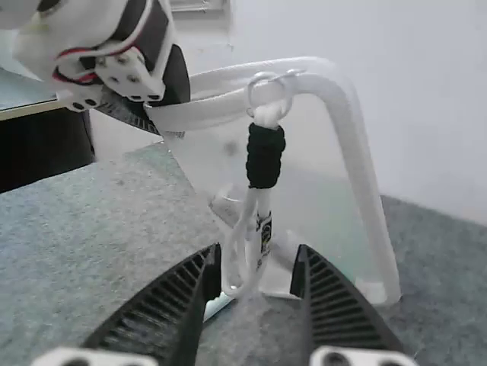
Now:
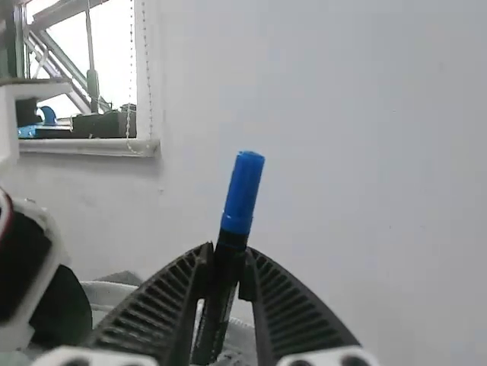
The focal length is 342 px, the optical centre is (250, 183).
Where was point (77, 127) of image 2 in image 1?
out of view
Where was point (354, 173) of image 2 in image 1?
out of view
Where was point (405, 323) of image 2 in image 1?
[476, 157]
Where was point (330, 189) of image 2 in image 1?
[420, 16]
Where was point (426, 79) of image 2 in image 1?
out of view
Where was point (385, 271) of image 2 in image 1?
[466, 105]
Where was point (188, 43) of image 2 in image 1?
out of view
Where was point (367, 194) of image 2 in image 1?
[462, 21]
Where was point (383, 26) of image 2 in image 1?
out of view
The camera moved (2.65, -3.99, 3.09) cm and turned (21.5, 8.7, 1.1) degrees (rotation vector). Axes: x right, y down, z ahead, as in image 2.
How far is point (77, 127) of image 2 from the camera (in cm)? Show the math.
Same point in image 1: out of view, so can't triangulate
Depth ~ 77.6 cm
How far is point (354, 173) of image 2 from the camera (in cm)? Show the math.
Same point in image 1: out of view, so can't triangulate
Depth ~ 42.1 cm
